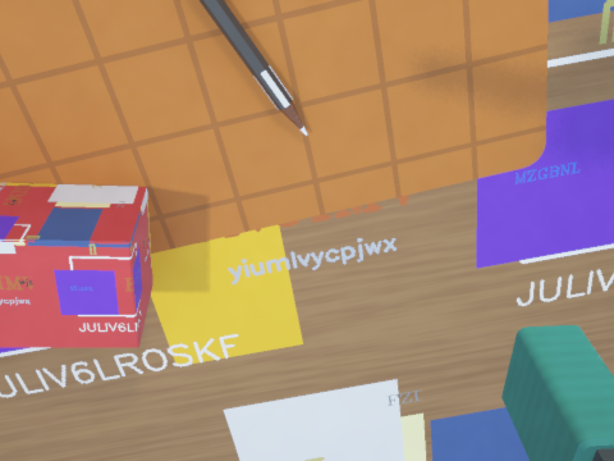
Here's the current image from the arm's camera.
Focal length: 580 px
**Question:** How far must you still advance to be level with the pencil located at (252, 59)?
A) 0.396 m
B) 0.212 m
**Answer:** B)

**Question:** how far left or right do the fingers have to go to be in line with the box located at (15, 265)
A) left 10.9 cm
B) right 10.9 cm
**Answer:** A)

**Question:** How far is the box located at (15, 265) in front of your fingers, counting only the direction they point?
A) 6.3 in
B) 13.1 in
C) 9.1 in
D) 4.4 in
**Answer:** A)

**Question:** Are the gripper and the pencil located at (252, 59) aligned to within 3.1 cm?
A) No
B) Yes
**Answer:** B)

